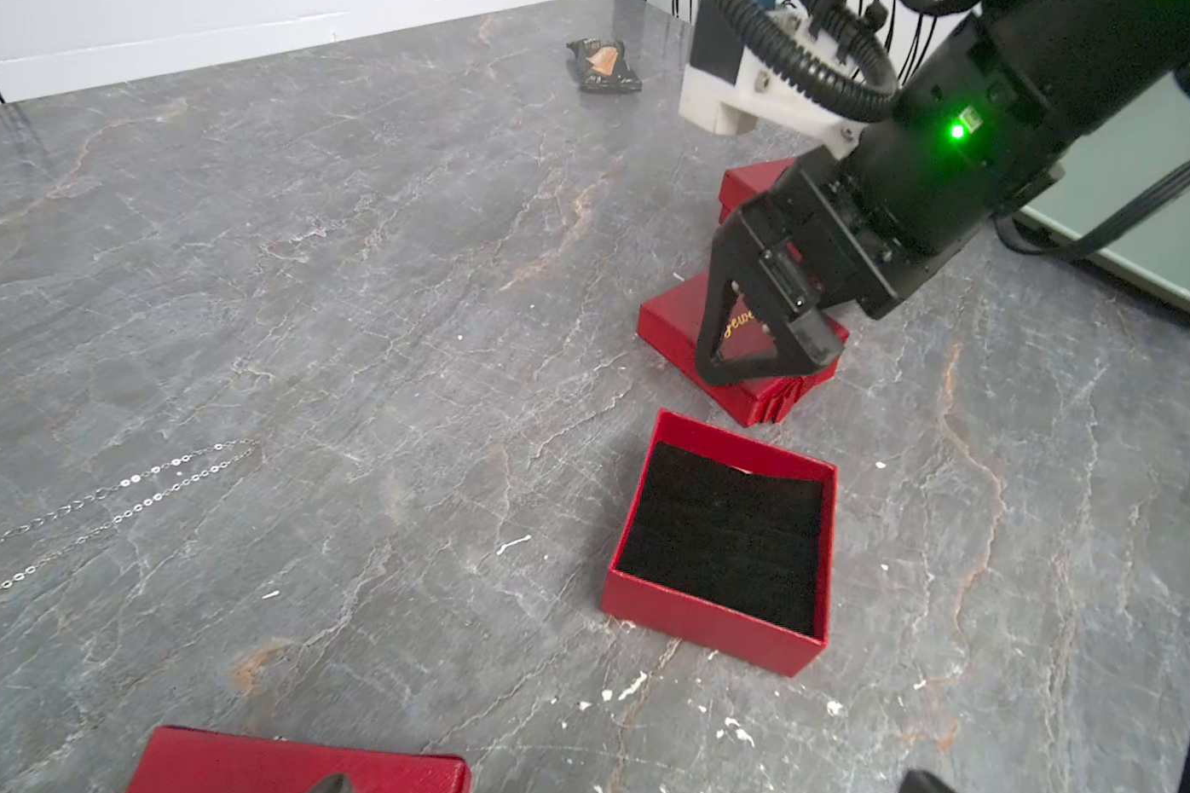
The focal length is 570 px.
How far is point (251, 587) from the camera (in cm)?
21.7
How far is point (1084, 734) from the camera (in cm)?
22.9
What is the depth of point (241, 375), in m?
0.274
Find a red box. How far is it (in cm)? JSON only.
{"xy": [638, 601], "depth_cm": 22.0}
